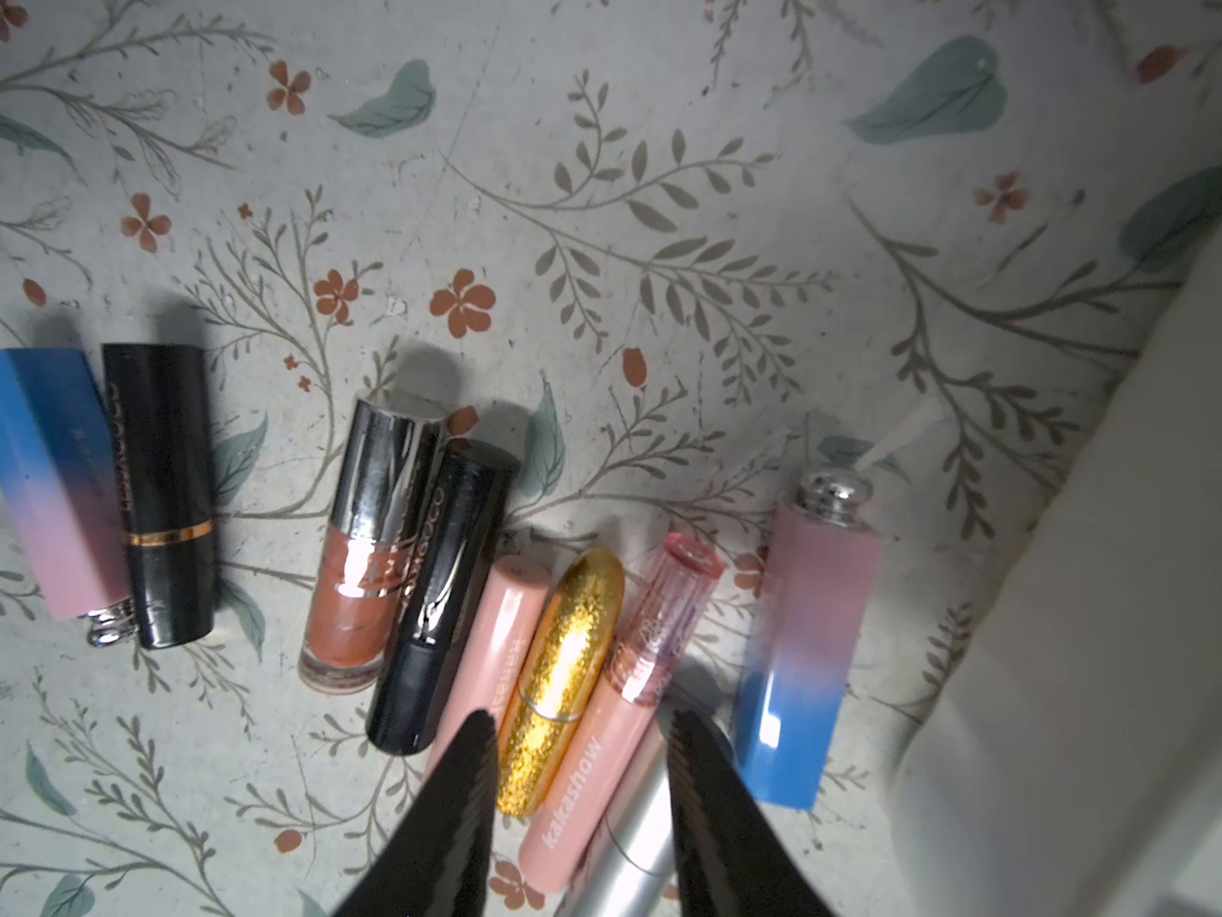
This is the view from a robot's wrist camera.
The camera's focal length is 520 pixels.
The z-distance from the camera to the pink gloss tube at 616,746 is 14.1 centimetres.
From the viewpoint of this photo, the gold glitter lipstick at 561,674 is 13.8 centimetres away.
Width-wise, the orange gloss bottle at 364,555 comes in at 2.2 centimetres.
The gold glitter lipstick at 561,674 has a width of 2.0 centimetres.
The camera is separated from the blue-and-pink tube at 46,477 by 13.7 centimetres.
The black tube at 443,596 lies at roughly 13.5 centimetres from the camera.
